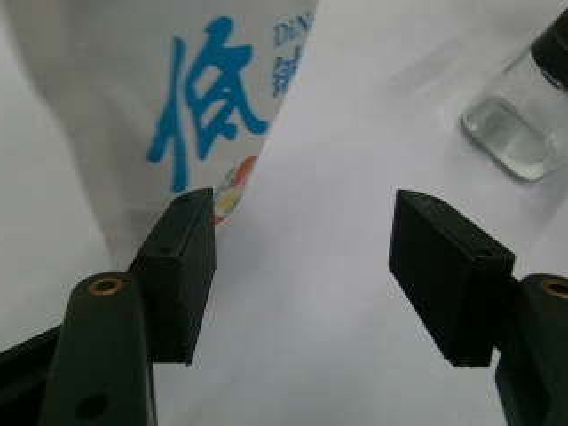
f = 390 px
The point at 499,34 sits 0.36 meters from the camera.
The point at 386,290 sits 0.21 meters from the camera.
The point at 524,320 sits 0.07 meters from the camera.
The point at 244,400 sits 0.16 meters from the camera.
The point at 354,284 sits 0.20 meters from the camera.
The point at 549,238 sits 0.26 meters from the camera.
